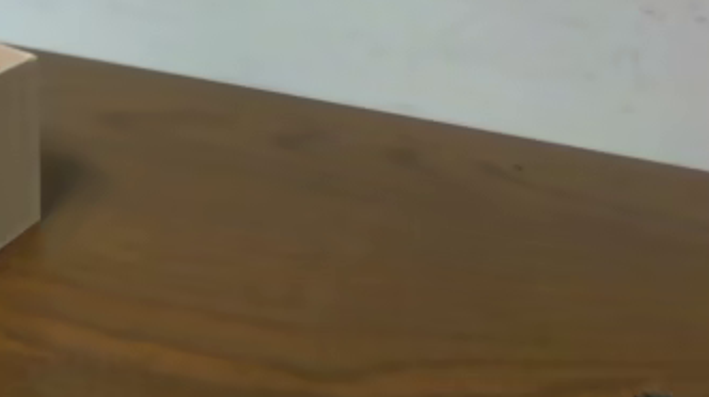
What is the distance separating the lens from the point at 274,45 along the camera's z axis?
60.8 centimetres

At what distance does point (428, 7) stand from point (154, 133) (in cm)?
25.3

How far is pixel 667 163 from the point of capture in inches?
26.44

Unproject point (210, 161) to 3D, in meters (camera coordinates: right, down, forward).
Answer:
(-0.106, -0.027, 0.498)

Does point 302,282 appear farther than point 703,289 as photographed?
No

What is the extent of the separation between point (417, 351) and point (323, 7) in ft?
1.092

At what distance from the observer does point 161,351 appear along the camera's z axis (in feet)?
1.085

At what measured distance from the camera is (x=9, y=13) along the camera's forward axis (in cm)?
58.4

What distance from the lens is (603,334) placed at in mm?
422

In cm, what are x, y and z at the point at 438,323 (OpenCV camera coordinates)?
(4.6, 7.0, 39.6)

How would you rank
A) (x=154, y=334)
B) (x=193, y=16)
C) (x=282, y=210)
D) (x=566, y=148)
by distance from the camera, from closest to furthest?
(x=154, y=334)
(x=282, y=210)
(x=193, y=16)
(x=566, y=148)

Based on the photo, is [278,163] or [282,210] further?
[278,163]

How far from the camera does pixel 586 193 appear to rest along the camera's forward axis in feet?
1.906

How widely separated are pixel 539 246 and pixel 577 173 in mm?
146

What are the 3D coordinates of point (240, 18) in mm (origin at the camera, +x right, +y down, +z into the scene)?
(-100, -157, 593)

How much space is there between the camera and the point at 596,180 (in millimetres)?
606

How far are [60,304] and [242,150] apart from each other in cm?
21.1

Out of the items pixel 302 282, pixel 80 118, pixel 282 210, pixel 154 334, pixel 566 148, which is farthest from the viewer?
pixel 566 148

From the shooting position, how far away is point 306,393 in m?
0.330

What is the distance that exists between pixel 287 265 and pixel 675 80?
41.3 centimetres

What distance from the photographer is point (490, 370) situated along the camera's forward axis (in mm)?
372

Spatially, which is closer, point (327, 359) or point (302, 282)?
point (327, 359)

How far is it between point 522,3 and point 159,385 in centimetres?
43.9
